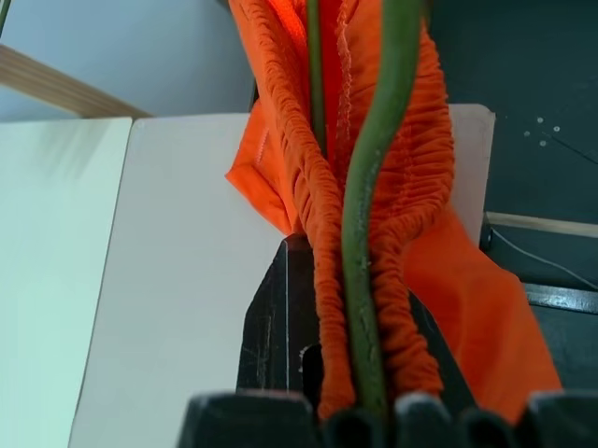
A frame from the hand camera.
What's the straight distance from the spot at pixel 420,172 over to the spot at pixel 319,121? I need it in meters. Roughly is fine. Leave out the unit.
0.03
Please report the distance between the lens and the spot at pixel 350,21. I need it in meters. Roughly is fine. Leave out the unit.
0.10
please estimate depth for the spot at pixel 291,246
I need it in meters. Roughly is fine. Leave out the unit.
0.07
